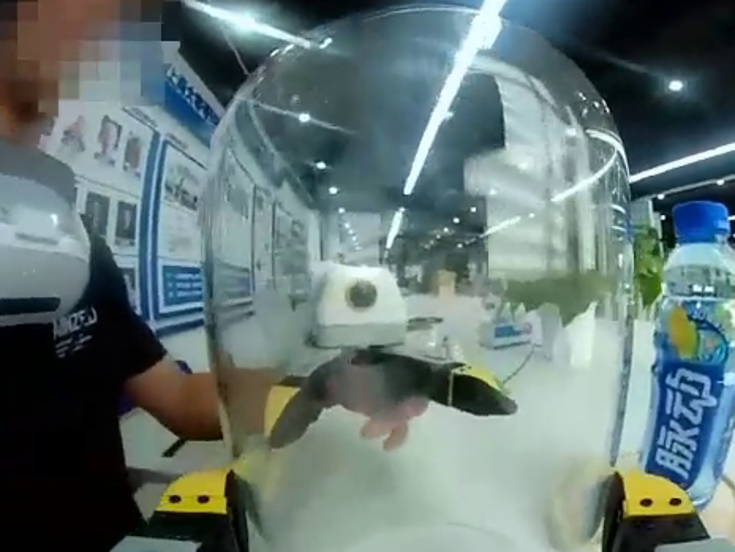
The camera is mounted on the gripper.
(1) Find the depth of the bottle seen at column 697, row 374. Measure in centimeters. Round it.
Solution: 11 centimeters
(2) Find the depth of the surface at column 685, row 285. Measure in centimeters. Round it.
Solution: 12 centimeters
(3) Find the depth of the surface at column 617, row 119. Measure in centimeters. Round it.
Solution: 253 centimeters
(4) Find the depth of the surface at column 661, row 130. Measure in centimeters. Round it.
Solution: 234 centimeters
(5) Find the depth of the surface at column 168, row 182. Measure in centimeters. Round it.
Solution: 184 centimeters
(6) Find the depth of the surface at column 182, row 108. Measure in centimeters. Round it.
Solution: 188 centimeters
